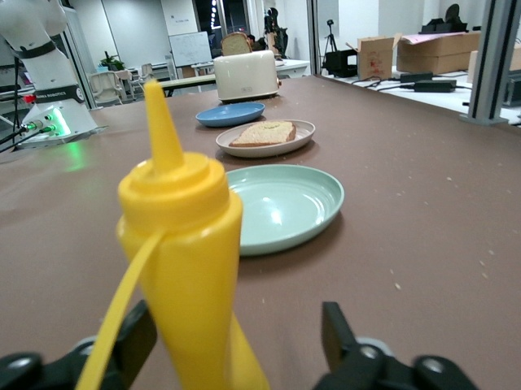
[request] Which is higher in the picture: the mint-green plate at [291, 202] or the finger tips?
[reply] The mint-green plate at [291, 202]
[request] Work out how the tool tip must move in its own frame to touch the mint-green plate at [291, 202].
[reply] Right by 4.9 centimetres, up by 2.6 centimetres, forward by 22.8 centimetres
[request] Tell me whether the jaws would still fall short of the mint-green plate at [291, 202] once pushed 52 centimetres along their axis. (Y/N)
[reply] N
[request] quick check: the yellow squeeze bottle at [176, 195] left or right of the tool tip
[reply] Left
